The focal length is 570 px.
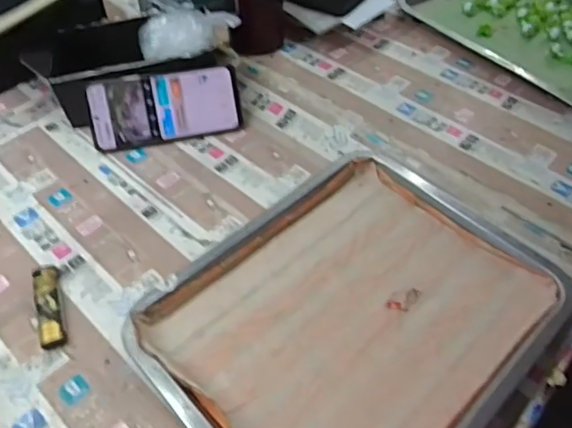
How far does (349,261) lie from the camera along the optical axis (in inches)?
20.88

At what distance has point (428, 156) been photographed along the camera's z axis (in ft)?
1.91

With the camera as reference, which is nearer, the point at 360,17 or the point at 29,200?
the point at 29,200

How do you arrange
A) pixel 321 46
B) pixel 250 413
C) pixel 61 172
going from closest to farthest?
pixel 250 413 → pixel 61 172 → pixel 321 46

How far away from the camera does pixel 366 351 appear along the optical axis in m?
0.48

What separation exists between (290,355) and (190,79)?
321mm

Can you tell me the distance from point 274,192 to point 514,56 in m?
0.37

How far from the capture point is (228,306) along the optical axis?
1.659 ft

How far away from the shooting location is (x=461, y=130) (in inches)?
23.70

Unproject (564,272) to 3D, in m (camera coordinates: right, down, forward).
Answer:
(0.245, 0.050, 0.490)

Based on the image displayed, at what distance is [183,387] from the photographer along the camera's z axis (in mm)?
440

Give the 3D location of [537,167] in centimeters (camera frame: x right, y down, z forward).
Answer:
(25.9, -4.9, 56.4)

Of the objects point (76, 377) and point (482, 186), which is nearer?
point (76, 377)

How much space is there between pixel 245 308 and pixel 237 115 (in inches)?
9.24

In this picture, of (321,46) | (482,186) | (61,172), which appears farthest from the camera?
(321,46)

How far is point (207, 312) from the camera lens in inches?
19.67

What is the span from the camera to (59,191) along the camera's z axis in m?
0.60

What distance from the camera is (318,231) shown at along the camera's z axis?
1.799ft

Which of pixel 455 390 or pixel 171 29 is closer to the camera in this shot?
pixel 455 390

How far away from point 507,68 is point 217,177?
14.64 inches

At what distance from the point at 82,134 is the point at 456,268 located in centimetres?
43.1

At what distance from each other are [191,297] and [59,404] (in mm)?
122

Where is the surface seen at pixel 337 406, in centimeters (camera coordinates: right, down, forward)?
(4.1, 14.3, 45.2)
